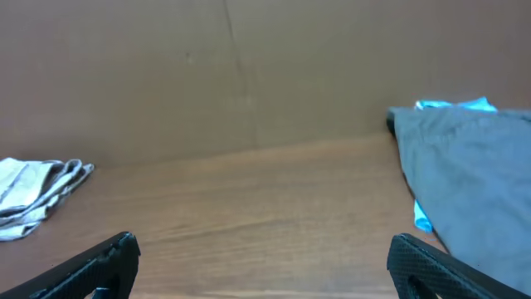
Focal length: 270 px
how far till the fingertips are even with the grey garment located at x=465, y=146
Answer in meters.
about 0.298 m

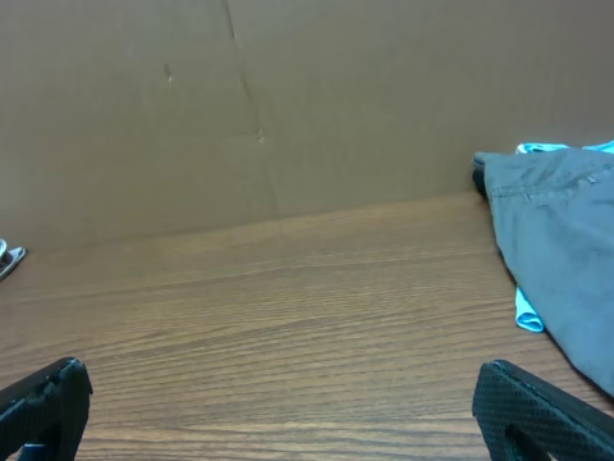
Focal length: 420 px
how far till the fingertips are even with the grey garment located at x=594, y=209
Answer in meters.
about 0.302 m

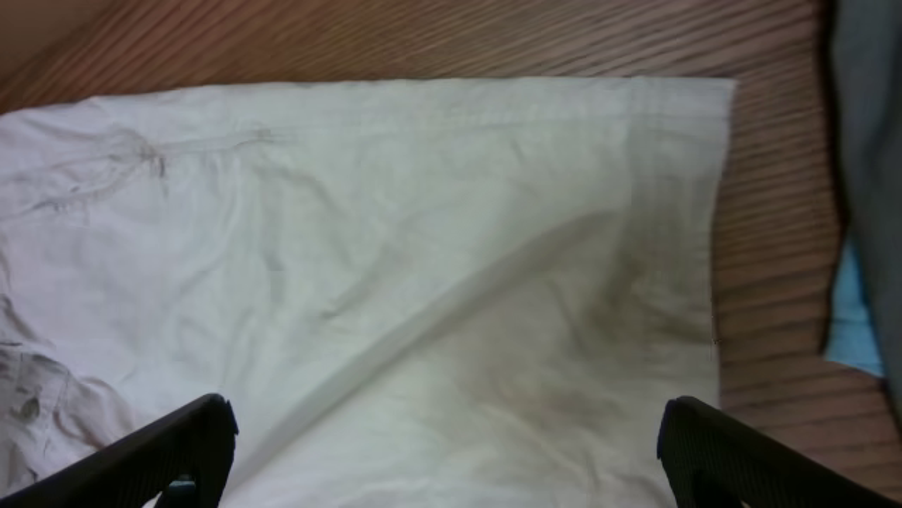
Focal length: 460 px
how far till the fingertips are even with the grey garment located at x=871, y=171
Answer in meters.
about 0.092 m

